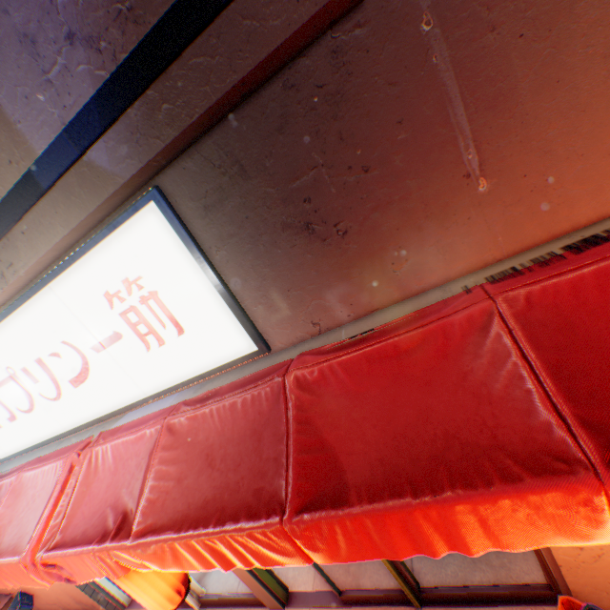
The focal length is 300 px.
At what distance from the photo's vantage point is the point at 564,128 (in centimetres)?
161

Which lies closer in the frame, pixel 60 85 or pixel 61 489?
pixel 60 85

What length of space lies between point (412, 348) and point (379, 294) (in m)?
0.57

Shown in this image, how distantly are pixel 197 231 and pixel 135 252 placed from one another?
1.88 ft

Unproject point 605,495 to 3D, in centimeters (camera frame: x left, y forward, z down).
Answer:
(-104, 105, 65)

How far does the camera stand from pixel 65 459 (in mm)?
3209

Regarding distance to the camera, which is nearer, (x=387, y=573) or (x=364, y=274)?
(x=364, y=274)

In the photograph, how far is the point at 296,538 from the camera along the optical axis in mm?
1532

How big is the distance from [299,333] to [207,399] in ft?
3.15

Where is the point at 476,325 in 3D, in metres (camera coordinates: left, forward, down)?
(-0.91, 1.62, 0.11)

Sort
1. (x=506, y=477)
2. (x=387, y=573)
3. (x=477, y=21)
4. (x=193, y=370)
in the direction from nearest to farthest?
(x=506, y=477)
(x=477, y=21)
(x=193, y=370)
(x=387, y=573)

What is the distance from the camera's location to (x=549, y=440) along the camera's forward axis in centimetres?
119

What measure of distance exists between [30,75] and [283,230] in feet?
5.60

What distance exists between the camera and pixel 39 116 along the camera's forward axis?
1.88m

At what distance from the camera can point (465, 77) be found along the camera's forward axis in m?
1.61

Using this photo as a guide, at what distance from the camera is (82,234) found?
2.45 metres

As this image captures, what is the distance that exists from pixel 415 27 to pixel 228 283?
194cm

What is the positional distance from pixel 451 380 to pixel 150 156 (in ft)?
7.07

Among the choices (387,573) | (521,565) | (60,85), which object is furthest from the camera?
(387,573)

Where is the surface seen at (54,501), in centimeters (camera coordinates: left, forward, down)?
(237, 289, 186)

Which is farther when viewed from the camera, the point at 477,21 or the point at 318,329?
the point at 318,329

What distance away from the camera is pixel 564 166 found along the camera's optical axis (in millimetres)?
1683

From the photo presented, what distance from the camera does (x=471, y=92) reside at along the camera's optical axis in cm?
163
